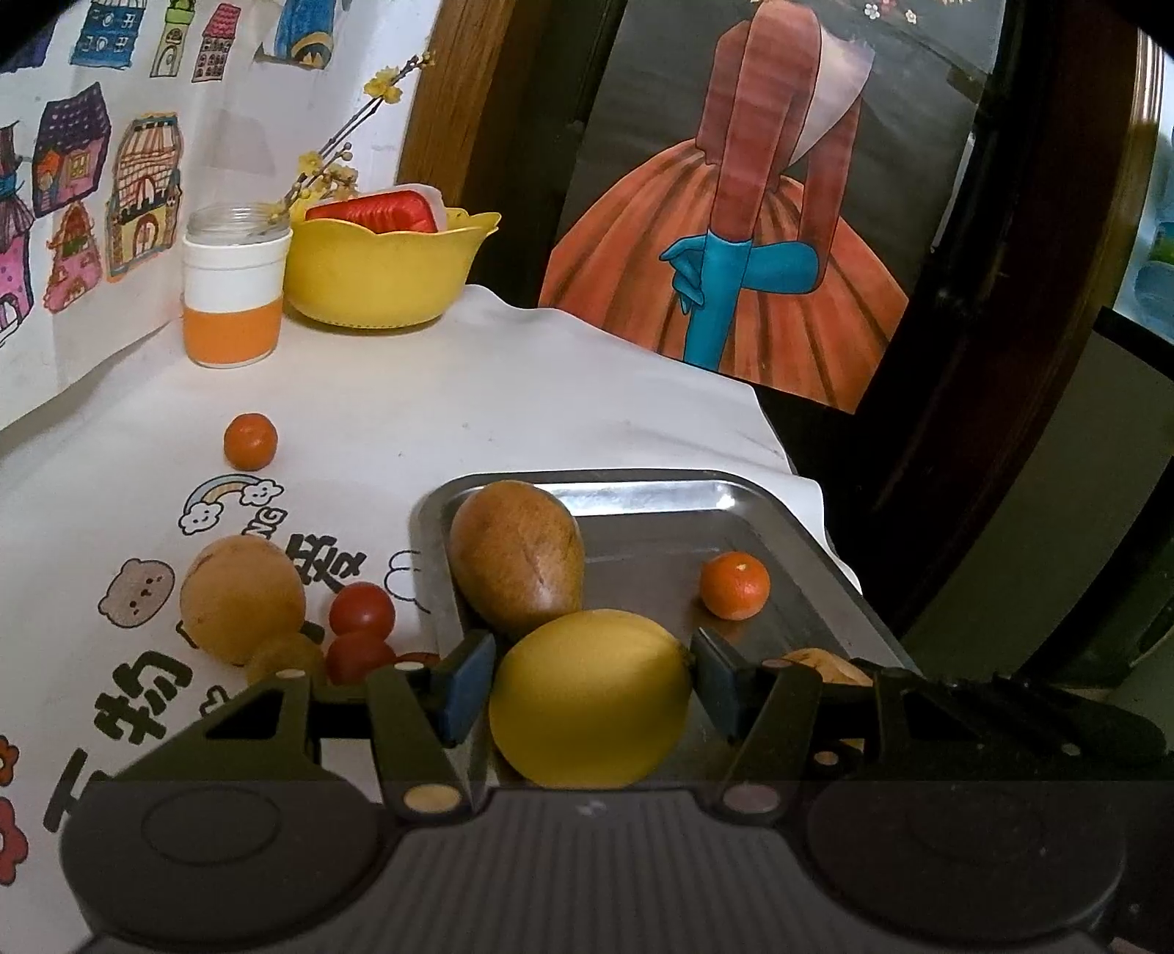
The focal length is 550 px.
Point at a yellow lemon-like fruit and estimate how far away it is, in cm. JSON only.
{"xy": [588, 705], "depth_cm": 12.5}
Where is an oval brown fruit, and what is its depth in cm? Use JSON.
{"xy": [516, 558], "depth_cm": 18.9}
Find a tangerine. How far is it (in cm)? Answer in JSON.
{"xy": [734, 585], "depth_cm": 23.5}
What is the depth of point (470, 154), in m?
0.477
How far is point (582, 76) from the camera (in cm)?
58.0
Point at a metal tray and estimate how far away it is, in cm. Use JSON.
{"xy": [661, 488], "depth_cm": 30.5}
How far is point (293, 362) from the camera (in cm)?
34.5
